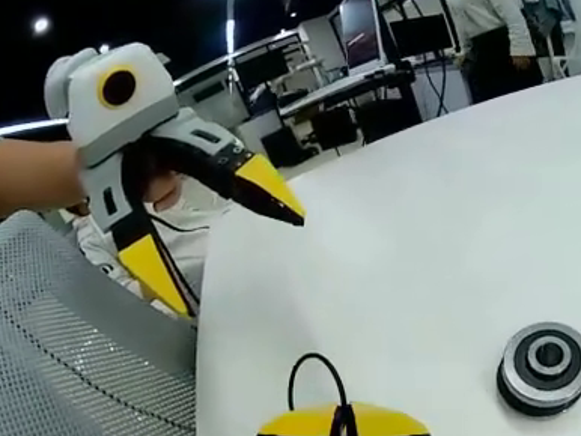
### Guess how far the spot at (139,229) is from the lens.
Around 15 cm.

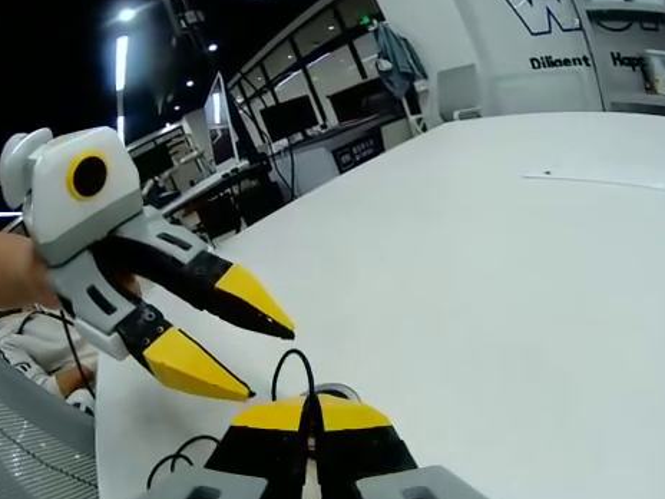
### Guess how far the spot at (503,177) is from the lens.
Around 38 cm.

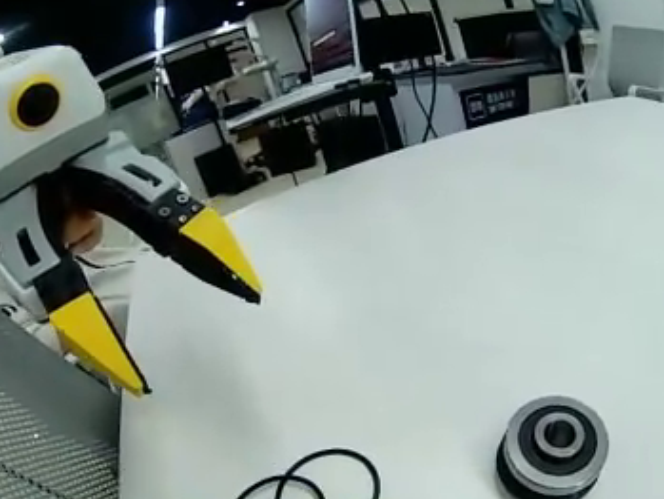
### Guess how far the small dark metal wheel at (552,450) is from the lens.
Around 11 cm.

